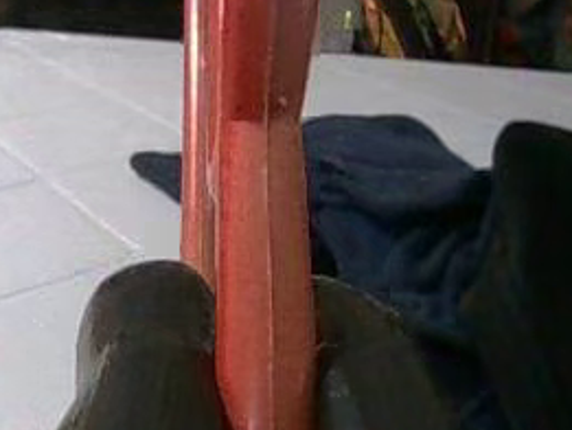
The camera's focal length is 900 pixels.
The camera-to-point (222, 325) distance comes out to 0.07 meters.
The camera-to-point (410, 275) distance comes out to 0.30 meters.
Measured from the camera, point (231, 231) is 0.08 meters away.
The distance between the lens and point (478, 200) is 0.32 meters.
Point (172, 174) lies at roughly 0.48 meters from the camera.
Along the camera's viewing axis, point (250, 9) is 0.09 meters out.
